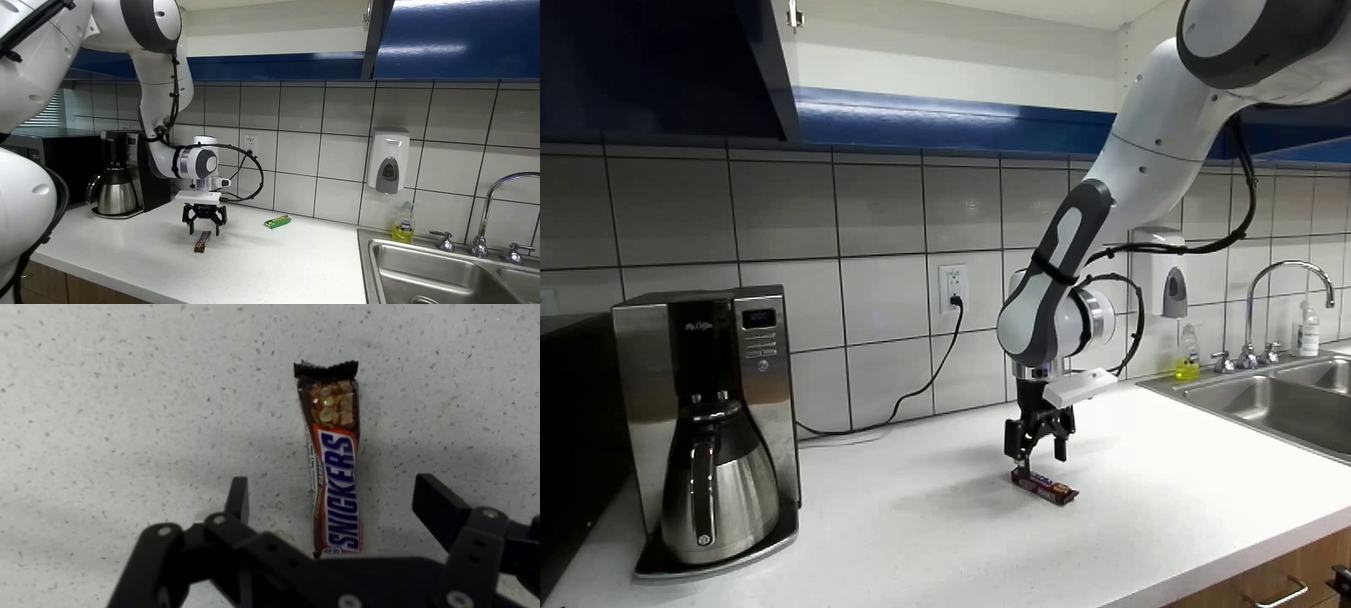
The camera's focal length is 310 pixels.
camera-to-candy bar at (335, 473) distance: 0.17 m.
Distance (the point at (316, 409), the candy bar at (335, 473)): 0.04 m.
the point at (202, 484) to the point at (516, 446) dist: 0.20 m.
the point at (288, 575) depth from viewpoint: 0.08 m.
